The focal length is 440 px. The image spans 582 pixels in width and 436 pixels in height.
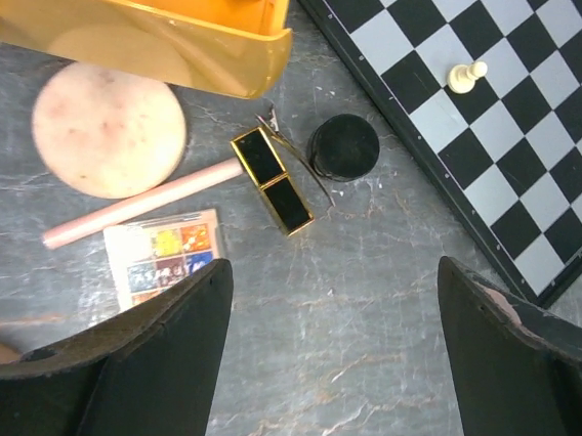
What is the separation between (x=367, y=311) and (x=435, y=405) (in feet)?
0.322

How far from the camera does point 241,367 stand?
1.046 ft

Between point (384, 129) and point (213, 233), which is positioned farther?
point (384, 129)

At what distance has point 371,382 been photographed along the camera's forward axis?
1.097 feet

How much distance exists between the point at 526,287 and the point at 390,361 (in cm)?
12.3

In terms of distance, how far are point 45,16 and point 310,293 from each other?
0.752 feet

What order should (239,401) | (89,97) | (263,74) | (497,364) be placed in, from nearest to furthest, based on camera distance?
1. (497,364)
2. (263,74)
3. (89,97)
4. (239,401)

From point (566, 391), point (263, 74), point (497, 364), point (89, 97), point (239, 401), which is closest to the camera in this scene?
point (566, 391)

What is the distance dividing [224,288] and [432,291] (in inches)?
9.55

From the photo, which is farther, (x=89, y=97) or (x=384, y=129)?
(x=384, y=129)

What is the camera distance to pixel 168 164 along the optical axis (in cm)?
29.7

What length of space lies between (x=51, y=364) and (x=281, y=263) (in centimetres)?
25.3

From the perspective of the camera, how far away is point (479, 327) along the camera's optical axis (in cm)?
10.0

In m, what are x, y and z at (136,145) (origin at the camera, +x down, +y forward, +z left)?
(-0.046, 0.294, 0.097)

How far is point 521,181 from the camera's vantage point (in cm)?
33.1

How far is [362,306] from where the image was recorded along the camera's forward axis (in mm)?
333

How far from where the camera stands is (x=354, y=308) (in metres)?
0.332

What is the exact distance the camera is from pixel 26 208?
297mm

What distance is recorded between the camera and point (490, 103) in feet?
1.069

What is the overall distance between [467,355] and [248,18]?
18.0 centimetres

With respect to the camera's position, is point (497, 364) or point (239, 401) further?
point (239, 401)

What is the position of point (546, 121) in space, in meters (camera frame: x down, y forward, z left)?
(-0.078, 0.334, -0.206)

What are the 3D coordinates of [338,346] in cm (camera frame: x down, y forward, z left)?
(9.6, 33.0, -3.6)
